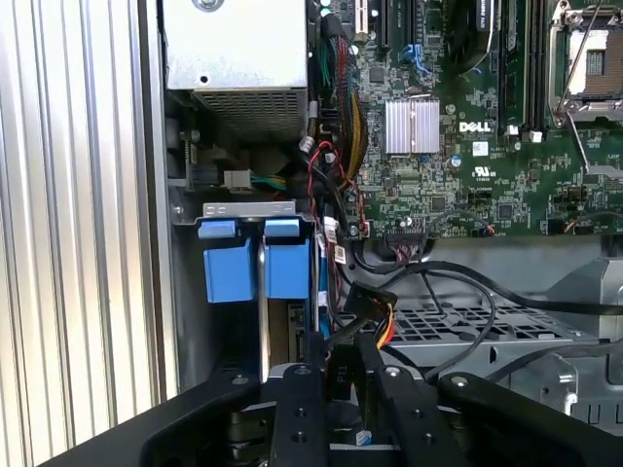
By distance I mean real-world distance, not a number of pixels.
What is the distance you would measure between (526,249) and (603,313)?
0.327 feet

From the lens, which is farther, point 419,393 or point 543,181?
point 543,181

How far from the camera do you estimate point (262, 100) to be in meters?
0.193

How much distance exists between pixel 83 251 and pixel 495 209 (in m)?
0.365

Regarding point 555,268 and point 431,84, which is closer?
point 431,84

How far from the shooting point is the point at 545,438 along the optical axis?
0.270 ft

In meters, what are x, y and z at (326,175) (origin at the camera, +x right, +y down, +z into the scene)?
(0.009, -0.040, 0.247)

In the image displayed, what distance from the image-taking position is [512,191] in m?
0.325

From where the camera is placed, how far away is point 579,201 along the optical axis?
326 millimetres

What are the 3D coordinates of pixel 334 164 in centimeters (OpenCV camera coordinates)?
(1.5, -4.8, 25.4)

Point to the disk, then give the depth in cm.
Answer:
(287,271), 18.8 cm

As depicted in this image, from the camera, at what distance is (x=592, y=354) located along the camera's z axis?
24.9 centimetres

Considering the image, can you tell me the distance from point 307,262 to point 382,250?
0.504 ft

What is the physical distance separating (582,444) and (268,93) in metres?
0.169

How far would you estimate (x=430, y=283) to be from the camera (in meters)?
0.342

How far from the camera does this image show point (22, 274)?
1.128 feet

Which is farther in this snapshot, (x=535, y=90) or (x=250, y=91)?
(x=535, y=90)

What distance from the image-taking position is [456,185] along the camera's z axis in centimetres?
32.3
